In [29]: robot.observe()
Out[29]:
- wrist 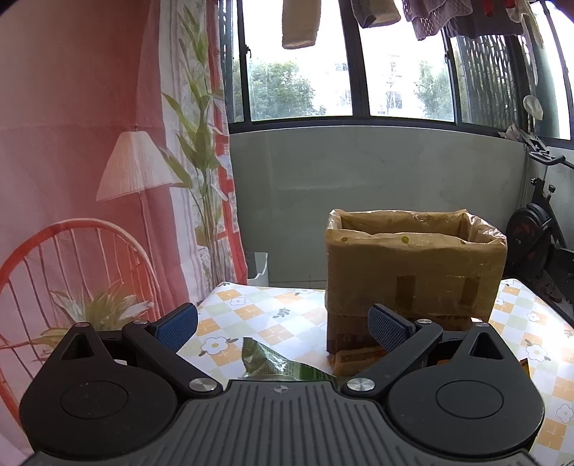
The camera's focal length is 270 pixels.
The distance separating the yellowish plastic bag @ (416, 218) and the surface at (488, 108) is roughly 188 cm.
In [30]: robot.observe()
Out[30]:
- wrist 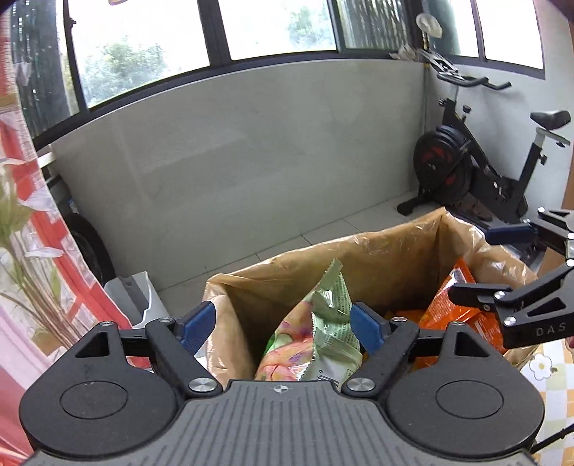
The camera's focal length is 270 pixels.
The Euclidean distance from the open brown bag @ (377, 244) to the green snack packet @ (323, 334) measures 15 cm.
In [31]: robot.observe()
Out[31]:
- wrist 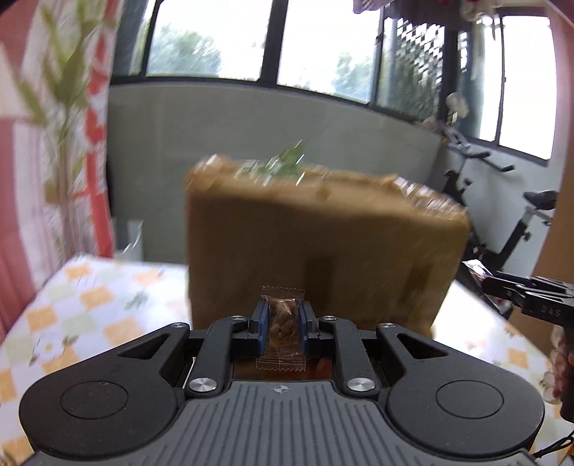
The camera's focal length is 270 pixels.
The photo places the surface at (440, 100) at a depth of 172 cm.
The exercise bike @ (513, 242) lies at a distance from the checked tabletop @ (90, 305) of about 169 cm.
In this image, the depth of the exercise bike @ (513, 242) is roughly 104 cm.
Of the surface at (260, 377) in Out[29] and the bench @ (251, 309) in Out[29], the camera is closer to the surface at (260, 377) in Out[29].
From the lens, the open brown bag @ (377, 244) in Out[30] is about 29 cm away.
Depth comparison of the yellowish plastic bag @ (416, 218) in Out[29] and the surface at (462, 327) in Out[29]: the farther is the yellowish plastic bag @ (416, 218) in Out[29].
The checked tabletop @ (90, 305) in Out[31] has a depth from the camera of 35 cm.
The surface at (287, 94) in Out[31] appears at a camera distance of 133 cm.
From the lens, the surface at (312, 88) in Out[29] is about 152 cm away.
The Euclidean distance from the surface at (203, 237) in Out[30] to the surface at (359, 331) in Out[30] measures 135 cm.
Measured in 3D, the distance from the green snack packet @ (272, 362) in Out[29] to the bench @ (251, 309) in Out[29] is 34 cm.
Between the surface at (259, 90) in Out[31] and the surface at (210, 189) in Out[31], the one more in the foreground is the surface at (210, 189) in Out[31].
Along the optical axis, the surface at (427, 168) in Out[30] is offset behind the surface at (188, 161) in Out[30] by 35 cm.
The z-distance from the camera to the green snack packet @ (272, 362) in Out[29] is 29 cm.
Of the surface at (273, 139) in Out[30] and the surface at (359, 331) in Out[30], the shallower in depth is the surface at (359, 331) in Out[30].
